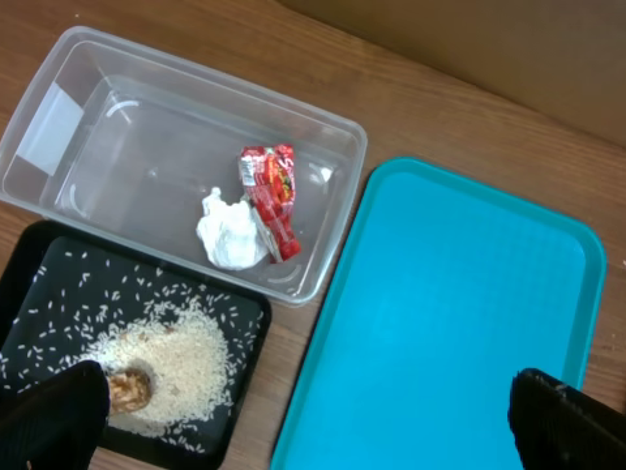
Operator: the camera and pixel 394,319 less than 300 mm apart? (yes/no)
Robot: no
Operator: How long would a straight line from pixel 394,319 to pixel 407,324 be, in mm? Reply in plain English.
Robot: About 16 mm apart.
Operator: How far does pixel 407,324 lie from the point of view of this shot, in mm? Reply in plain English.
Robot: It's 485 mm away.
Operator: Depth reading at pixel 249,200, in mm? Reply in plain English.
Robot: It's about 462 mm away.
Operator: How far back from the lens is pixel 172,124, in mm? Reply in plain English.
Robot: It's 499 mm away.
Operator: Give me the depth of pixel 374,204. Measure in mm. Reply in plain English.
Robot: Somewhere near 509 mm.
